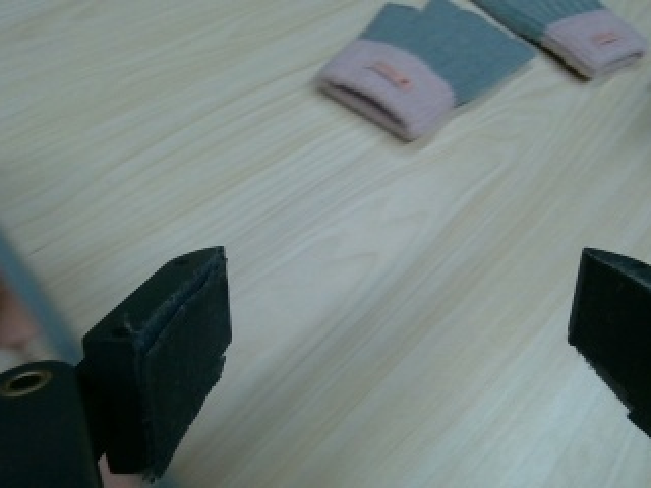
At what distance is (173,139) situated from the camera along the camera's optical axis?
0.260 m

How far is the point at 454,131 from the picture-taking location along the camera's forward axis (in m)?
0.287

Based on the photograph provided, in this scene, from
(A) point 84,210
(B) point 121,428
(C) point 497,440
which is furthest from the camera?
(A) point 84,210

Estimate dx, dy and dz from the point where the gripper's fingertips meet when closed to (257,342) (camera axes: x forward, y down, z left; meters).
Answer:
(0.096, 0.038, 0.050)

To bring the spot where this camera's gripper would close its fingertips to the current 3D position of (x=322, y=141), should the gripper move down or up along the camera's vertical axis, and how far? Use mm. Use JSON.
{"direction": "up", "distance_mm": 70}

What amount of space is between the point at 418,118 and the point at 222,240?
13.9cm

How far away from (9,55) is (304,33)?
0.180 metres

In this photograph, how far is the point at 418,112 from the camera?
270 millimetres

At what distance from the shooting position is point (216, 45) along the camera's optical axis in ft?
0.987

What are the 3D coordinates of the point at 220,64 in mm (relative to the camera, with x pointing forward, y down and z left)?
(293, -117, 67)

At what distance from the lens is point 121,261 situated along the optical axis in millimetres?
222

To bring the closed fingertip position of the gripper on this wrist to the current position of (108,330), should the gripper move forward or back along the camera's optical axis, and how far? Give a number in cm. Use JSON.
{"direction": "back", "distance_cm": 4.8}

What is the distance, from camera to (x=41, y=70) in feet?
0.899

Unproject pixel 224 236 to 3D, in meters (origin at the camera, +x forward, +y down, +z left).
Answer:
(0.233, -0.004, 0.051)

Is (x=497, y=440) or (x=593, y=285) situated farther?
(x=497, y=440)

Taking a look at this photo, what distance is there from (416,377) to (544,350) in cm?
7.1

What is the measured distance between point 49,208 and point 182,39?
0.466ft

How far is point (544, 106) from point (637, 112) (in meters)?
0.080

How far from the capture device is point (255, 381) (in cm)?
20.0

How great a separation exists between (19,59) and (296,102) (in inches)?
6.45

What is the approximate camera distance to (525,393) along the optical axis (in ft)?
0.684

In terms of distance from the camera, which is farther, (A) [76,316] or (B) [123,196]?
(B) [123,196]

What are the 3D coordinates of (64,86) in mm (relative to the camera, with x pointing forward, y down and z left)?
(270, -92, 152)

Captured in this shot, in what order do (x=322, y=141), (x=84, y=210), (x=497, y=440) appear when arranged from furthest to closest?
(x=322, y=141) > (x=84, y=210) > (x=497, y=440)

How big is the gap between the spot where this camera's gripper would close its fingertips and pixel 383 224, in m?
0.135

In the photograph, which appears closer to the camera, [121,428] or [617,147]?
[121,428]

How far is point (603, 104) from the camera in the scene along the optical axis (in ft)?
1.043
